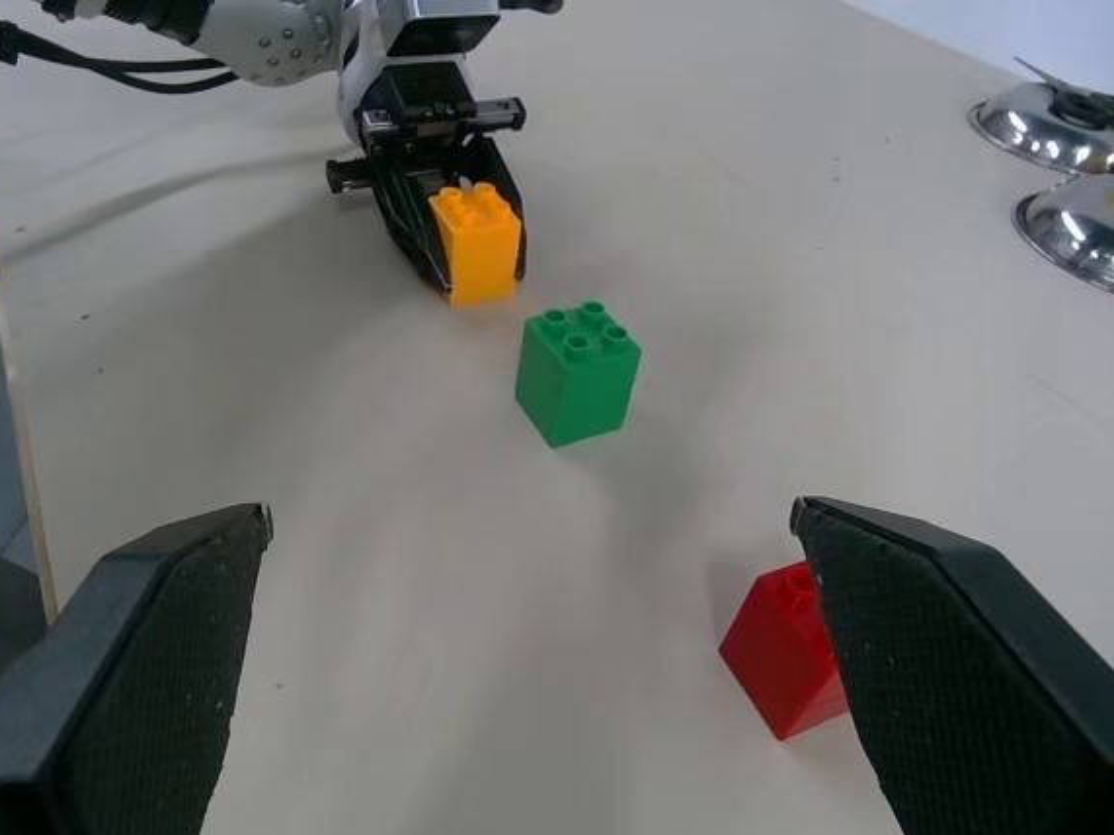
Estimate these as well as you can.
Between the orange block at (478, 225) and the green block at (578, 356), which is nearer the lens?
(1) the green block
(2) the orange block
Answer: (1) the green block
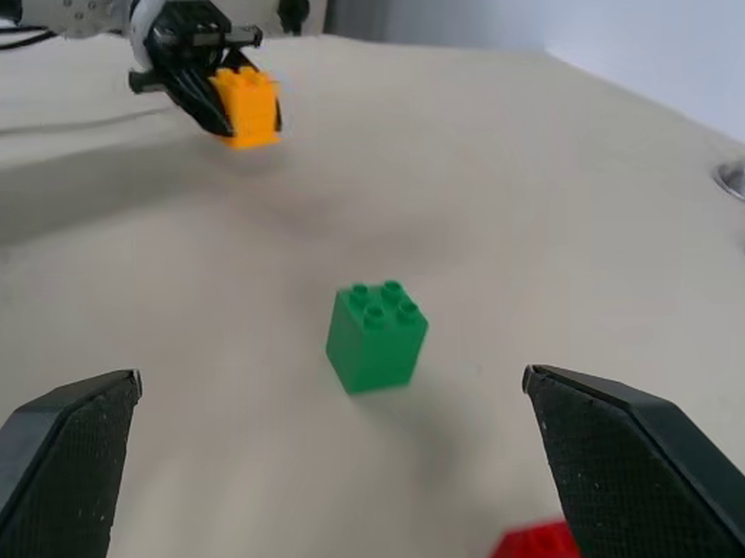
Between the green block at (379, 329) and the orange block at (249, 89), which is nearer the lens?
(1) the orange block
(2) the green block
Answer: (2) the green block
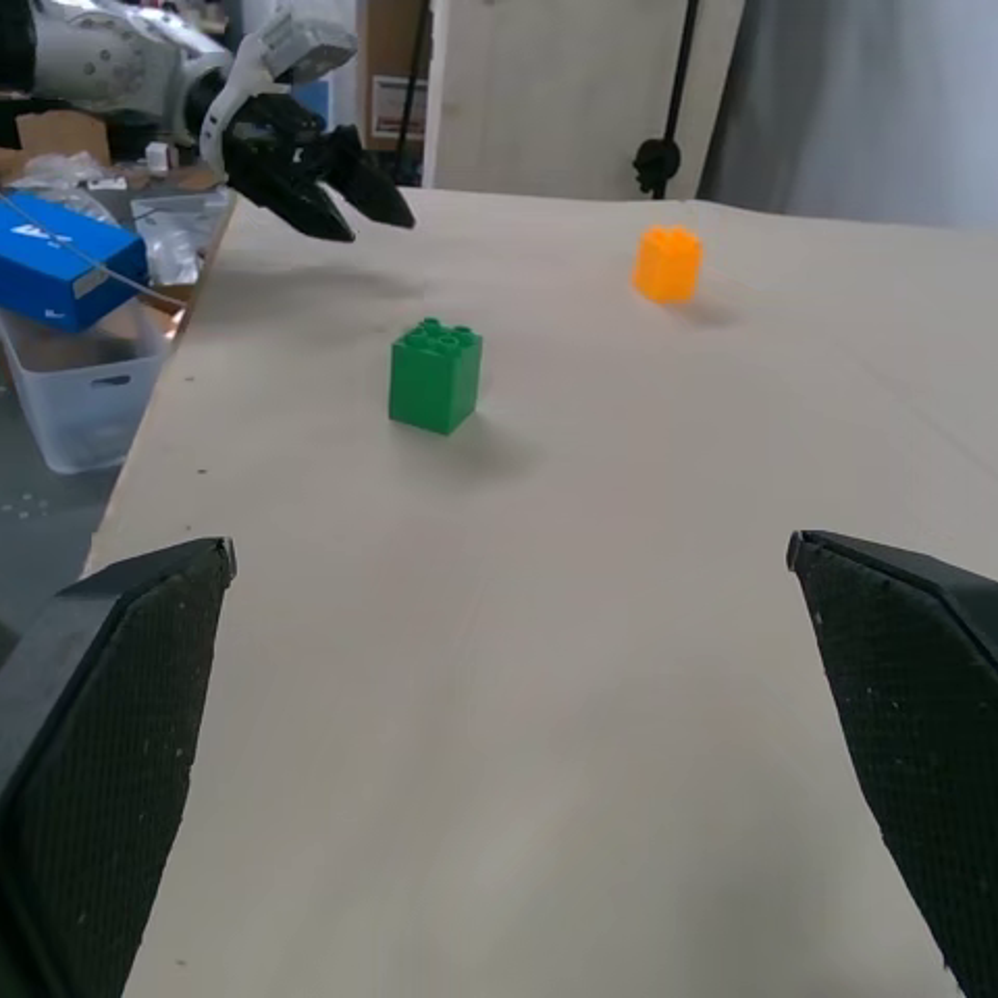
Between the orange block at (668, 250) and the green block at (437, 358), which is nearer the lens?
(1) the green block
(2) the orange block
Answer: (1) the green block
